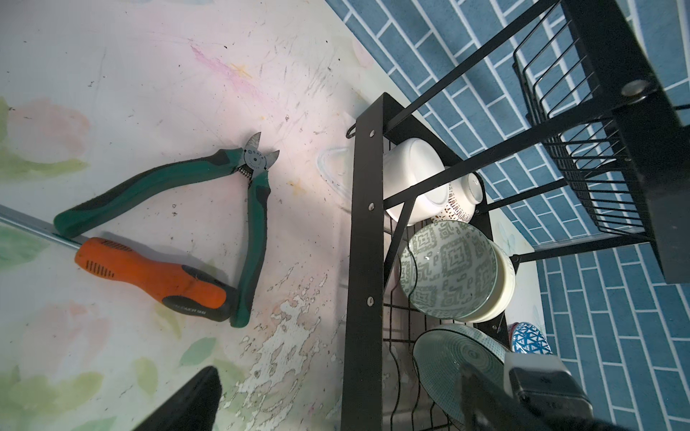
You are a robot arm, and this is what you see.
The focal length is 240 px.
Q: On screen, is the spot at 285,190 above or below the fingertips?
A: Above
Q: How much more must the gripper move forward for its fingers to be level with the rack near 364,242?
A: 16.6 cm
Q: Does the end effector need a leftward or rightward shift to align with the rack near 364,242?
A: Right
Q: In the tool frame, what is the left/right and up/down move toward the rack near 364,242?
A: 3.3 cm to the right, then 3.5 cm down
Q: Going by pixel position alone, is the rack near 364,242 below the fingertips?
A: No
